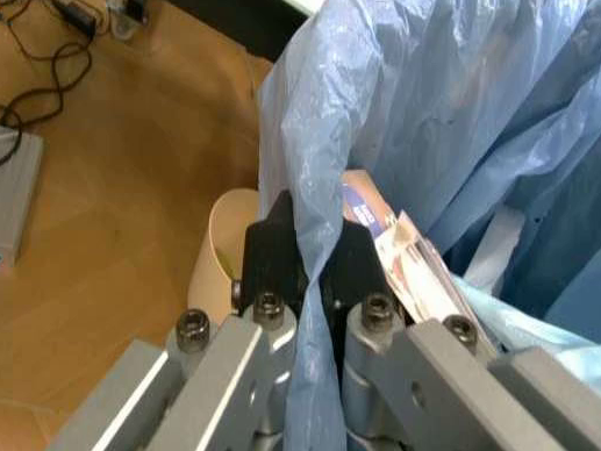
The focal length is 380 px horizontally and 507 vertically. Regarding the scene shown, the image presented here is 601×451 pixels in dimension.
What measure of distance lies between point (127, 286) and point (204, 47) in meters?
0.852

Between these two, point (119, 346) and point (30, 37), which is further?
point (30, 37)

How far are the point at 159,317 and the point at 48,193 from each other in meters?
0.357

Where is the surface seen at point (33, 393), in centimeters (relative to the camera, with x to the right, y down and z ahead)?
(-51.8, 24.5, 68.9)

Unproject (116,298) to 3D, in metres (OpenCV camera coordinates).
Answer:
(-0.429, 0.128, 0.848)

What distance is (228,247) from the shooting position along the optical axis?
93.2cm

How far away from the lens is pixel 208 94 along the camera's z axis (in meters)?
1.325

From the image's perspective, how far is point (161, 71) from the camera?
49.27 inches

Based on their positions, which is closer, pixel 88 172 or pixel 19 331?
pixel 19 331

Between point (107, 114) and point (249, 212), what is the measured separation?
52.1 centimetres

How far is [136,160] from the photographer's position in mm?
1038

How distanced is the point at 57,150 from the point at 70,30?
1.262 ft

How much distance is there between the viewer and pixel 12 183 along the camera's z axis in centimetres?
78.9

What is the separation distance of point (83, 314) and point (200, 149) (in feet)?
1.759

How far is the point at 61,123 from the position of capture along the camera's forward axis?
96.3 centimetres

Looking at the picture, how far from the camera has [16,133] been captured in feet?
2.739

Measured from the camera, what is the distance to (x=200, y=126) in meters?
1.232

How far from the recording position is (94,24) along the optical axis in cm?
115.1

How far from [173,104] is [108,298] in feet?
1.876

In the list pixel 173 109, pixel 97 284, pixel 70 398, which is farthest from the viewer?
pixel 173 109

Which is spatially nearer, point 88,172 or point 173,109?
point 88,172

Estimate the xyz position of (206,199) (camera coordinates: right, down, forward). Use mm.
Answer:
(-283, -58, 1113)

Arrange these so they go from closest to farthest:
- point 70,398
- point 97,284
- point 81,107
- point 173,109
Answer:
point 70,398, point 97,284, point 81,107, point 173,109
